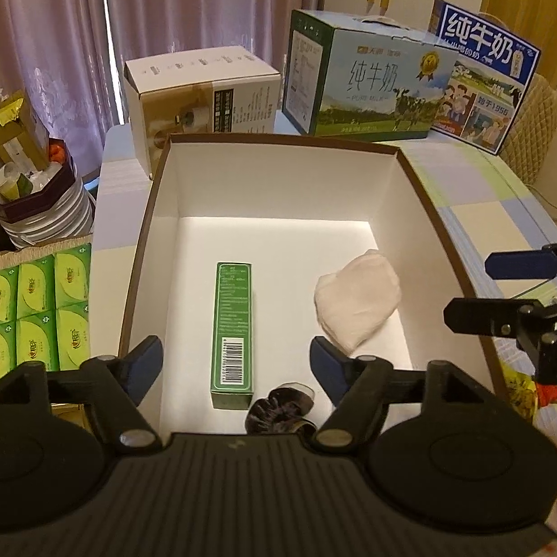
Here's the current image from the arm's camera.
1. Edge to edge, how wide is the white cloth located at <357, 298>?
82 mm.
